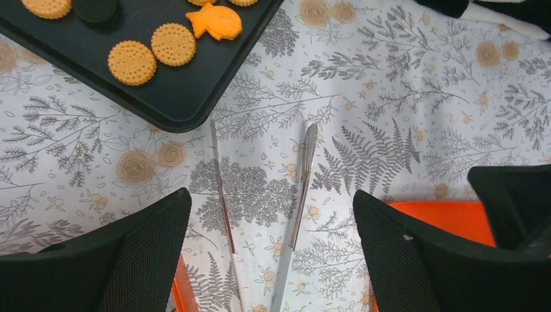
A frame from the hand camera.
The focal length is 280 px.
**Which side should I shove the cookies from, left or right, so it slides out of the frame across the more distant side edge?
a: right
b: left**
b: left

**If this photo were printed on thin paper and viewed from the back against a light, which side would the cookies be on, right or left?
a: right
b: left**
a: right

